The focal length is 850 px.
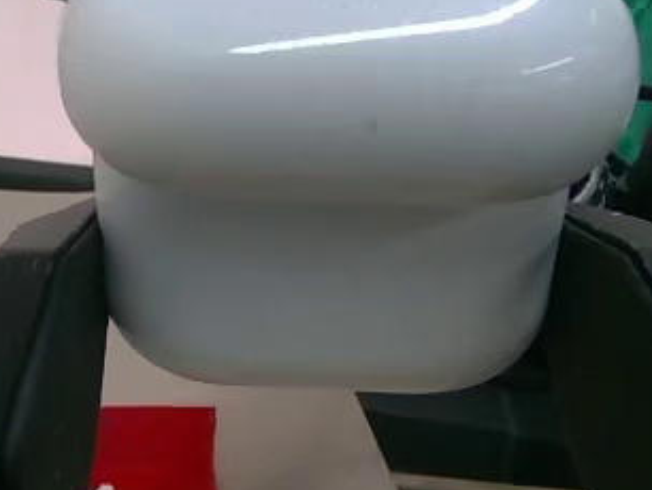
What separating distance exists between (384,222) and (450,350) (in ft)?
0.05

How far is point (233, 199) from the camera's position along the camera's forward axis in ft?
0.27

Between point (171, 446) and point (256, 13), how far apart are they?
33.2cm

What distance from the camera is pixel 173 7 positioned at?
0.07 metres

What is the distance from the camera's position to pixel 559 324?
0.10 meters

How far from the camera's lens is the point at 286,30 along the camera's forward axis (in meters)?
0.07

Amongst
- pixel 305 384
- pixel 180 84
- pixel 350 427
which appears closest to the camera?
pixel 180 84

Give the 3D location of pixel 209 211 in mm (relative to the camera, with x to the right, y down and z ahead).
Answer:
(-12, -3, 83)

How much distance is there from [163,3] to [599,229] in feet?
0.17

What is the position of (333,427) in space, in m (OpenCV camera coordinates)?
(0.003, 0.090, 0.425)

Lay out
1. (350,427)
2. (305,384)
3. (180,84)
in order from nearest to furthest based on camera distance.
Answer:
(180,84) → (305,384) → (350,427)

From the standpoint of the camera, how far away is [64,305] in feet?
0.25

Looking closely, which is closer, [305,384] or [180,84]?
[180,84]

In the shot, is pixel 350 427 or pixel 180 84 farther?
pixel 350 427

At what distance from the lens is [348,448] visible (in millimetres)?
412

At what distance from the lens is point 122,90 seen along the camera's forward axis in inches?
2.84

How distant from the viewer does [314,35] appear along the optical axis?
71 millimetres

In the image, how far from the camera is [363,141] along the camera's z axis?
2.88 inches

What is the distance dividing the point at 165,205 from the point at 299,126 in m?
0.02

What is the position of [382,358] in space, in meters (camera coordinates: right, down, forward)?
(0.006, 0.012, 0.091)

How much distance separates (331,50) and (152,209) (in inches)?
1.02

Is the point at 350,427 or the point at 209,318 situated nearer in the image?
the point at 209,318

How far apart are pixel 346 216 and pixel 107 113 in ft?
0.08
